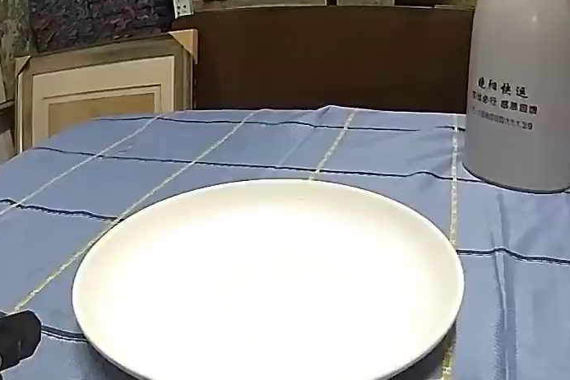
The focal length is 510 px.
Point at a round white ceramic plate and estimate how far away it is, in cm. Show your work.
Position in the image: (243, 294)
Edge pixels: (72, 302), (463, 286)
Size in the image = sqrt((463 - 72)^2 + (302 - 286)^2) = 391 px
True size ≈ 24.4 cm
Depth = focal length * true size / size in the image = 510 * 24.4 / 391 = 31.8 cm
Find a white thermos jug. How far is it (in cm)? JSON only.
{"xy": [527, 45], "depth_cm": 40.5}
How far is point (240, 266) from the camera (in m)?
0.381
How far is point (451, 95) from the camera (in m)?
1.155
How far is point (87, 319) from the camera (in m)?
0.295
